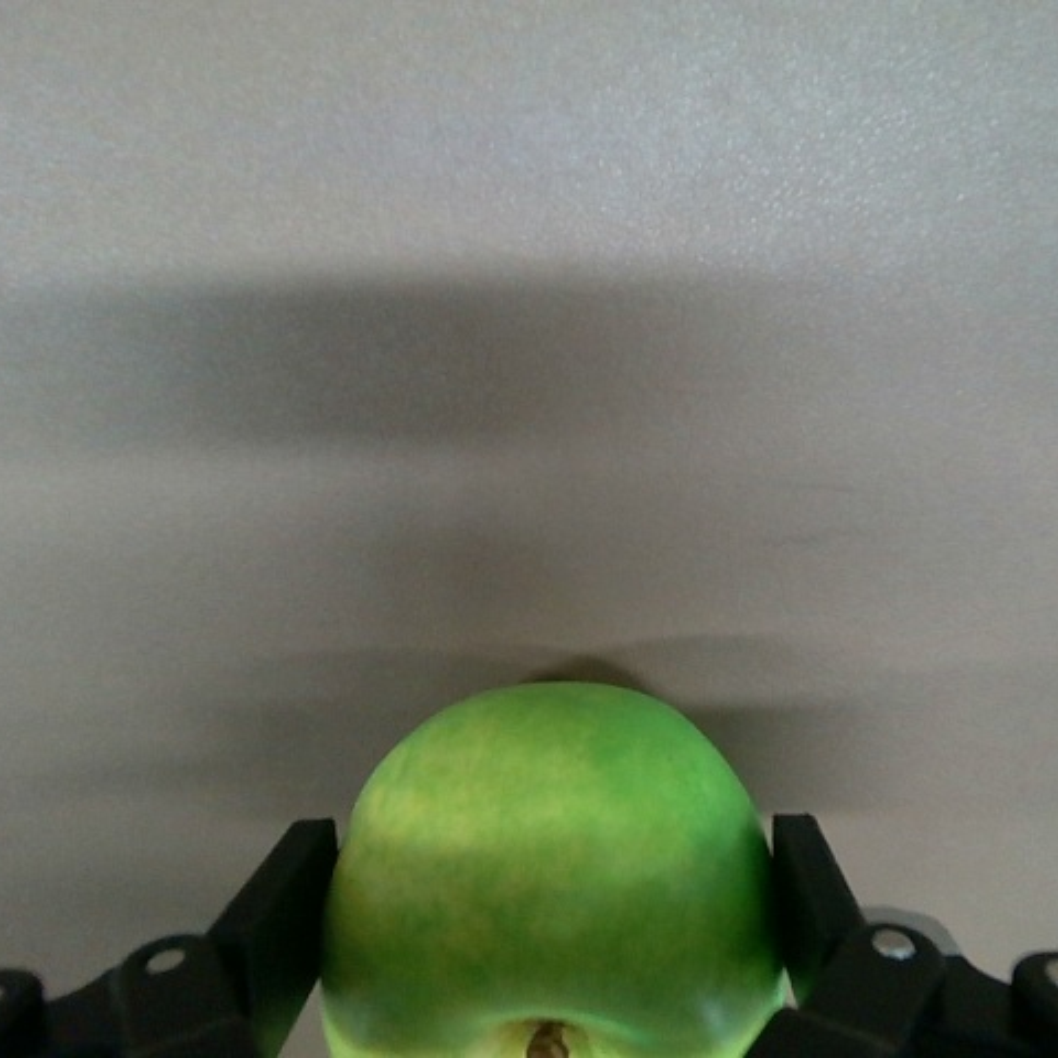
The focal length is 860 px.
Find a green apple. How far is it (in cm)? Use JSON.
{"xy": [549, 891], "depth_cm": 12.1}
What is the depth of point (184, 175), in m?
0.149
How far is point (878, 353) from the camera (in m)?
0.158
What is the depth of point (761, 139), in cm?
14.6
